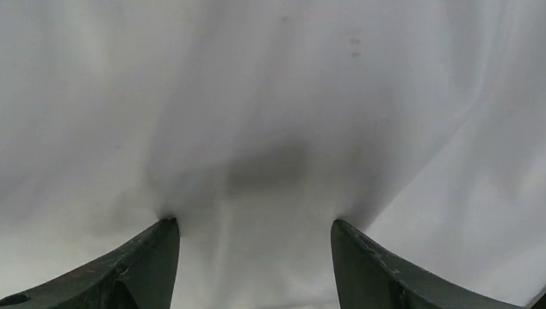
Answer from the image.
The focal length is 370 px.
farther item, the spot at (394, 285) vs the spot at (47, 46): the spot at (47, 46)
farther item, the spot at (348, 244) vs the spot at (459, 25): the spot at (459, 25)
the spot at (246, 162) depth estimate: 15.7 cm
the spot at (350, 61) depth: 14.6 cm
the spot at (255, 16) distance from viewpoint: 14.5 cm
